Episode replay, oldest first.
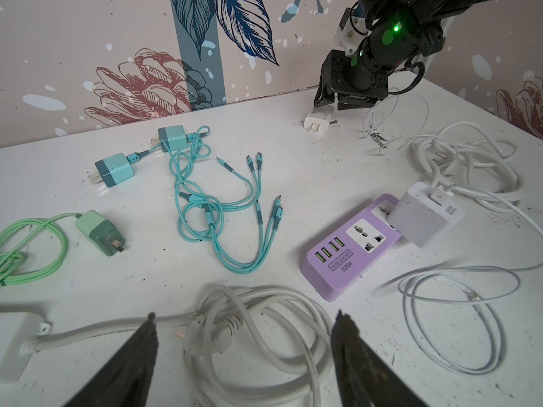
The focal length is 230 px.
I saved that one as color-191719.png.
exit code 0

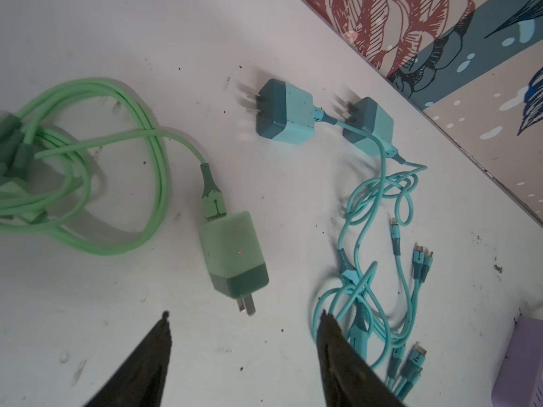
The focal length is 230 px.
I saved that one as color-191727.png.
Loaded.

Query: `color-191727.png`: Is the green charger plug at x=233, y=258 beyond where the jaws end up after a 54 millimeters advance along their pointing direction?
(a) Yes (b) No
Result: (b)
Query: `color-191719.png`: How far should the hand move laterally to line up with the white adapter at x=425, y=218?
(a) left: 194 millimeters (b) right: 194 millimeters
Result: (b)
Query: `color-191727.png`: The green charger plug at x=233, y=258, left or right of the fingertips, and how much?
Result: Left: 4 millimeters.
